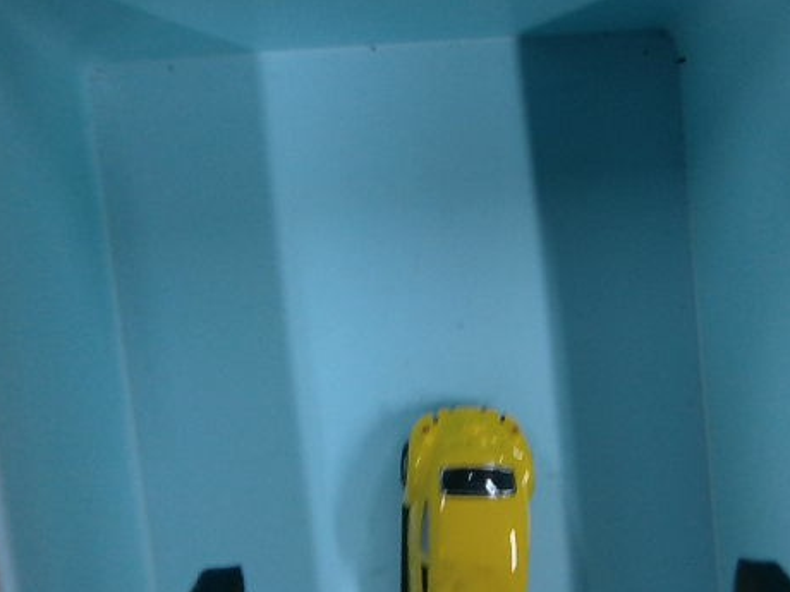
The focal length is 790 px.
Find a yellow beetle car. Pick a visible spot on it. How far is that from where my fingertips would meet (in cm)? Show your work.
Where the fingertips would meet: pixel (486, 588), depth ≈ 16.0 cm
Yellow beetle car: pixel (466, 467), depth ≈ 26.8 cm
Forward = object depth − fingertip depth = 26.8 − 16.0 = 10.8 cm
Right of the fingertips ≈ 0.0 cm
Down from the fingertips ≈ 0.0 cm
Distance = √(forward² + right² + down²) = √(10.8² + 0.0² + 0.0²) = 10.8 cm
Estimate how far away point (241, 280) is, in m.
0.291
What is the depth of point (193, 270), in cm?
28.8
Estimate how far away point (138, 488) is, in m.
0.290
